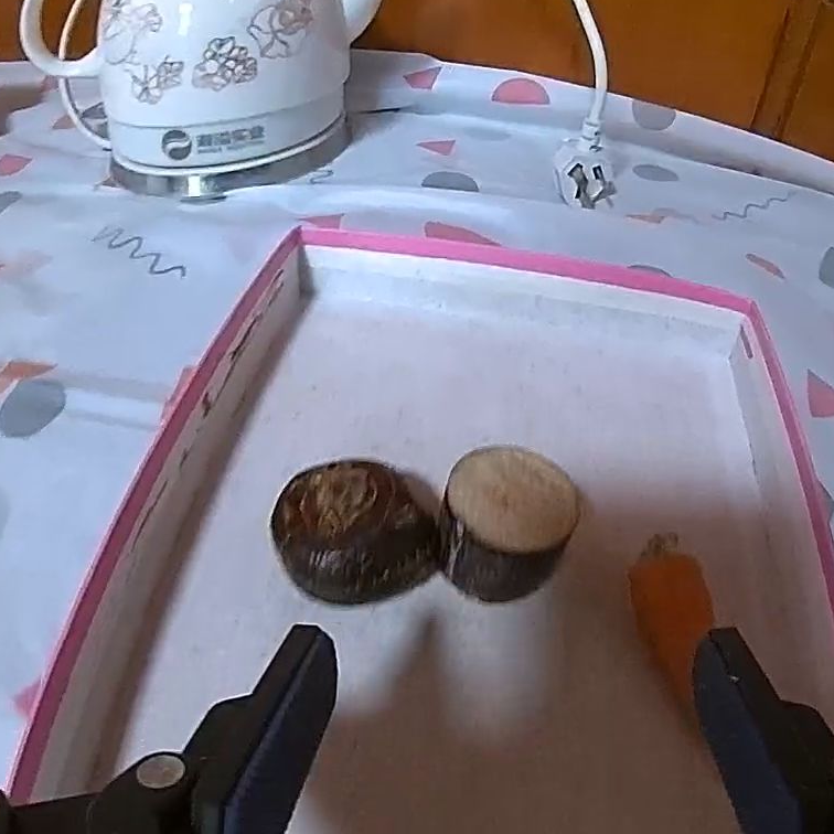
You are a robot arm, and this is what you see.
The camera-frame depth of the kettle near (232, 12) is 25.9 centimetres.
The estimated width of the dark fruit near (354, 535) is 3.9 centimetres.
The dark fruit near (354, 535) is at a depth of 16.4 centimetres.
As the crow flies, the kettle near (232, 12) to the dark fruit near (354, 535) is 27.2 centimetres.
